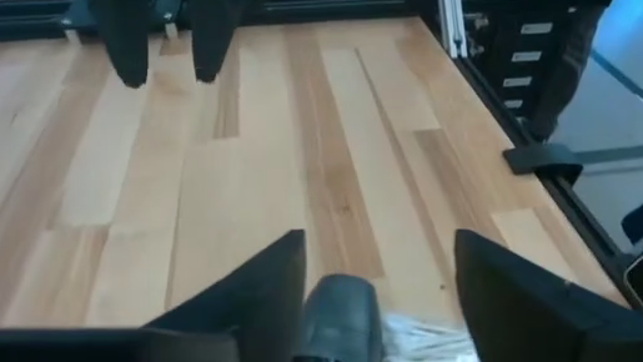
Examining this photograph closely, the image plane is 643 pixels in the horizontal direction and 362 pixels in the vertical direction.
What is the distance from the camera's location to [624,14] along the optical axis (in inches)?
88.71

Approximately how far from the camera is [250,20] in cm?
49.5

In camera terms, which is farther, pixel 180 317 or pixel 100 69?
pixel 100 69

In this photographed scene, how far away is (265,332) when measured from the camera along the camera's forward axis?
0.067m

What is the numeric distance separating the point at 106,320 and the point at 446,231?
215mm

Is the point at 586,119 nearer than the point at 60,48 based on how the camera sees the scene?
No

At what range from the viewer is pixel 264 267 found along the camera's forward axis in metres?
0.081

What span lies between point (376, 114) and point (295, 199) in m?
0.123

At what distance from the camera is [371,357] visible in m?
0.181

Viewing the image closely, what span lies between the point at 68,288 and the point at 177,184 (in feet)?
0.319

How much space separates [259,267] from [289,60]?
38.6 cm

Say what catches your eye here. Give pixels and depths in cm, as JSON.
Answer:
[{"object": "bottle", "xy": [335, 336], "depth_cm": 18.2}]

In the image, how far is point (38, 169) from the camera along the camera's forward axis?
329 mm

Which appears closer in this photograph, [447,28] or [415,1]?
[447,28]

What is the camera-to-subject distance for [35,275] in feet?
0.856

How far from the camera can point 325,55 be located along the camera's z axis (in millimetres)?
446

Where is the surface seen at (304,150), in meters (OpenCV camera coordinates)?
(-0.014, -0.025, 0.335)

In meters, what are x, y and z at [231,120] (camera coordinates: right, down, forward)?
(-0.079, -0.054, 0.366)
